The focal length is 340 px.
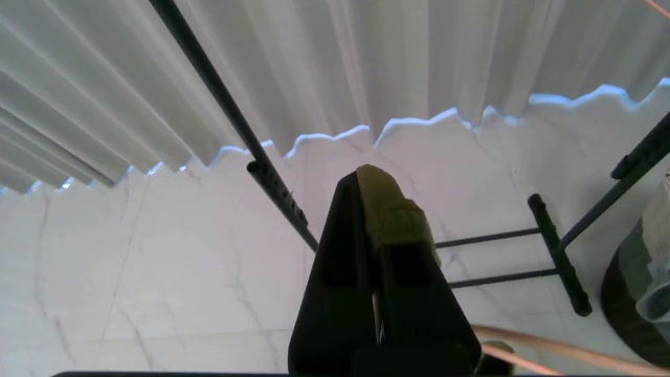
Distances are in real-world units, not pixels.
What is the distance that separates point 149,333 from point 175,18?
1.236m

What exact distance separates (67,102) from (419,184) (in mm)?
1351

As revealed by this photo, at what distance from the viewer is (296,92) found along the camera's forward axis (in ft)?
4.342

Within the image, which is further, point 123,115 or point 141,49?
point 123,115

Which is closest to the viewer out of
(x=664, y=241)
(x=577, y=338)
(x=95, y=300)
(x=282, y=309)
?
(x=664, y=241)

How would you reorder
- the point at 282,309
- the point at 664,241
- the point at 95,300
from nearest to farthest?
the point at 664,241
the point at 282,309
the point at 95,300

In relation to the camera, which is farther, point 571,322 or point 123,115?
point 123,115

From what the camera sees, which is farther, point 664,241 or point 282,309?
point 282,309

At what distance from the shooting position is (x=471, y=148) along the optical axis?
135.9 centimetres

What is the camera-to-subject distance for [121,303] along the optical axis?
4.339 feet

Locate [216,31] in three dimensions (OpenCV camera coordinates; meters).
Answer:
(-0.354, -0.473, 1.019)

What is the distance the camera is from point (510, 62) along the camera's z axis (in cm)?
117.8

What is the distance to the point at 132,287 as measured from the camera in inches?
53.17

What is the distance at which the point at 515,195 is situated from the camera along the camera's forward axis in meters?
1.223

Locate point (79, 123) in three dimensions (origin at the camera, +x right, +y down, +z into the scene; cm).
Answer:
(-99.6, -25.6, 131.4)

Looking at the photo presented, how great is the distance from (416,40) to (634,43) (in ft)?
2.503

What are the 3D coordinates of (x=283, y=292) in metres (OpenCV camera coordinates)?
(-0.180, 0.374, 1.216)

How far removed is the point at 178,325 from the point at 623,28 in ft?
5.973

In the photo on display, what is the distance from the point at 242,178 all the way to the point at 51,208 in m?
1.014

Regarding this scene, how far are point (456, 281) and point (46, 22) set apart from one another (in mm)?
1474

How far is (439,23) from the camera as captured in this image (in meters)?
1.061

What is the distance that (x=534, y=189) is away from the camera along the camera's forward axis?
1.220 metres

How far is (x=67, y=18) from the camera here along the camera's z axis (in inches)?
37.73
